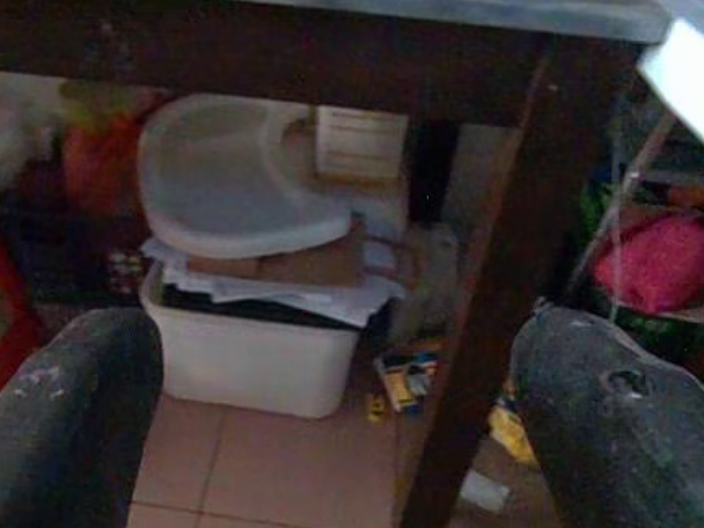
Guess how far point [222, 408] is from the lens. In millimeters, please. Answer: 994 millimeters.
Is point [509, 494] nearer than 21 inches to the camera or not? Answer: No.
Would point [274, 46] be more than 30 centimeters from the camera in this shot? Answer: Yes.
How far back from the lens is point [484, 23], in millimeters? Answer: 446 millimeters.
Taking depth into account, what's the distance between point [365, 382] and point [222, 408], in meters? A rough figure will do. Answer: 0.23 meters.
